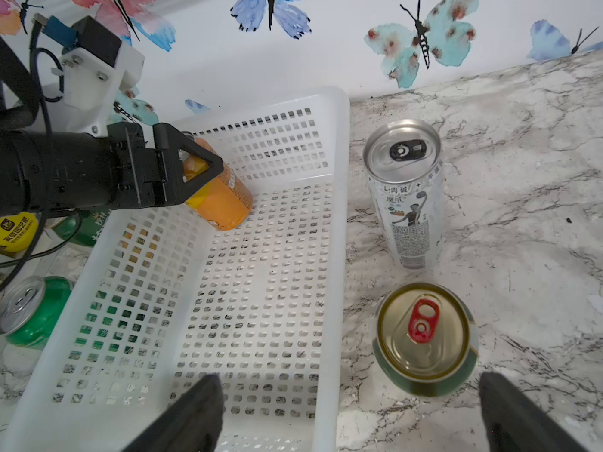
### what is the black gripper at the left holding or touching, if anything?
it's gripping an orange can-like object in the basket.

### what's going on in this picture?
a robot gripper is reaching into a white plastic basket on a marble-patterned surface, with several drink cans standing around it.

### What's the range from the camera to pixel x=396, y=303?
About 0.176 m.

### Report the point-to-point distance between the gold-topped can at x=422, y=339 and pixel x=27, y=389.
About 0.307 m.

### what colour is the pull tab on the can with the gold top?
the pull tab is red.

